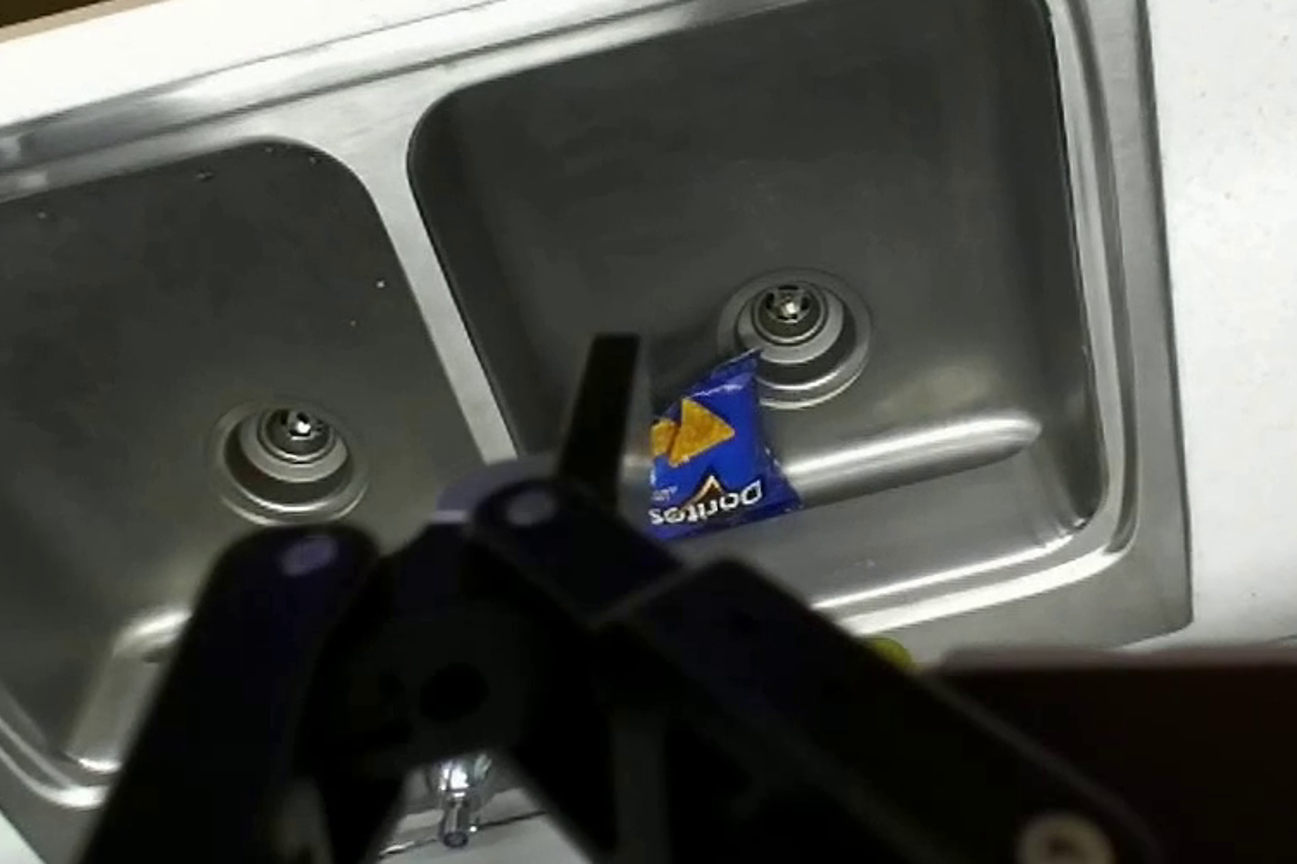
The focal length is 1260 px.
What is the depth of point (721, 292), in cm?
85.6
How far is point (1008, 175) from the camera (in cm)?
77.7
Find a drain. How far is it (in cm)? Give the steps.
Position in the image: (795, 314)
Endpoints: (759, 360), (855, 296)
Apparent size = √((855 − 759)² + (360 − 296)²) = 115 px
Actual size ≈ 8.1 cm
Depth = focal length × actual size / apparent size = 1260 × 8.1 / 115 = 88.7 cm
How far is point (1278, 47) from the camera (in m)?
0.671
